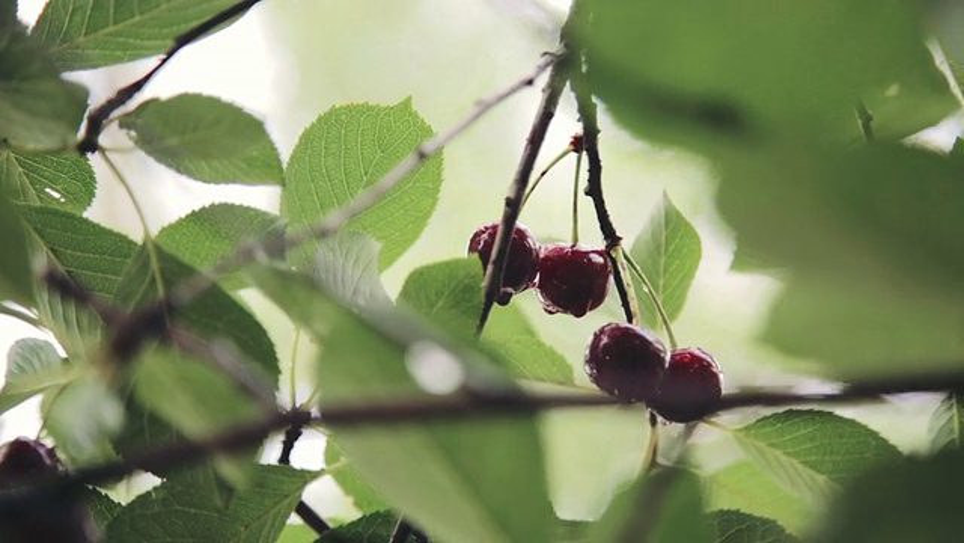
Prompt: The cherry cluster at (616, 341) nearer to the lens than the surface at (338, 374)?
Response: No

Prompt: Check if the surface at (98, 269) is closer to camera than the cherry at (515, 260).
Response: Yes

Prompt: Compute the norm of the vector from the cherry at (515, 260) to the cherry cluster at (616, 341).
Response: Approximately 5.1 cm

